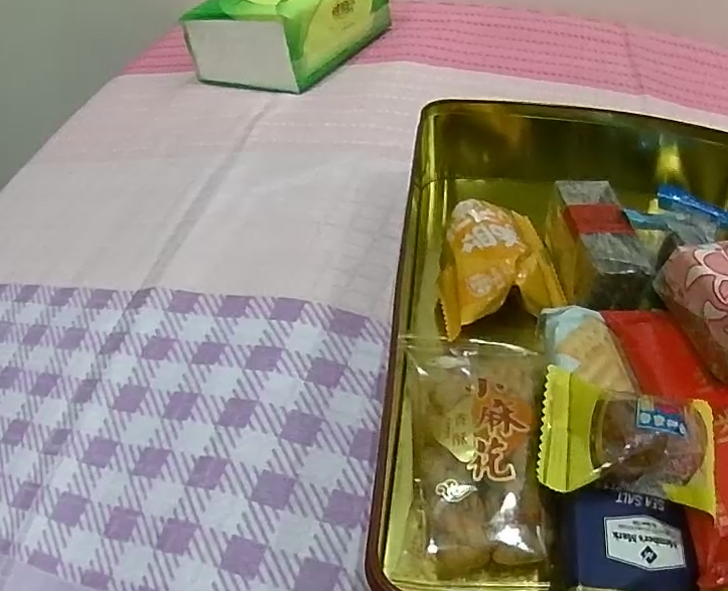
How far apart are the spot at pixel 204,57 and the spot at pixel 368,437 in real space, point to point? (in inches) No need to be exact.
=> 13 in
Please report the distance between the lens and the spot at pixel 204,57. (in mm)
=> 422 mm
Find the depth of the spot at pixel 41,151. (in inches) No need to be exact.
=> 16 in
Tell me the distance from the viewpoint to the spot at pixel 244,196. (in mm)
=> 325 mm
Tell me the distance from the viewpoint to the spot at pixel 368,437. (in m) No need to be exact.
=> 0.22 m
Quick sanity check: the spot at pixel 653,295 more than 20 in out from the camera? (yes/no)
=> no
